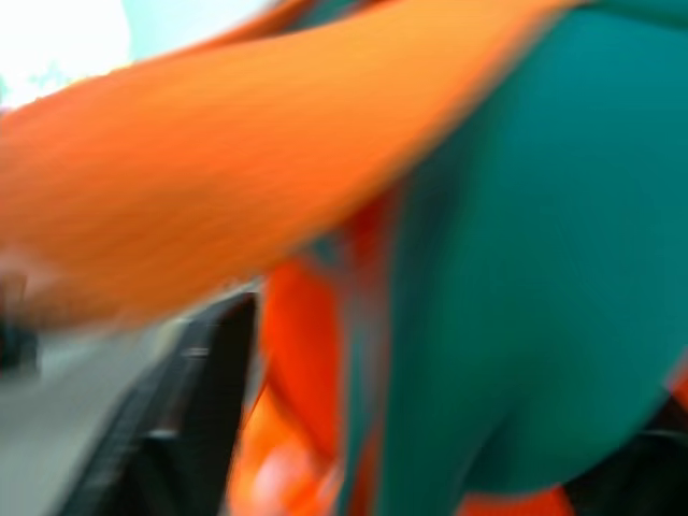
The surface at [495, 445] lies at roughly seven centimetres from the camera.
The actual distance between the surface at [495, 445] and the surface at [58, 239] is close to seven centimetres.
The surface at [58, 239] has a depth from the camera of six centimetres.
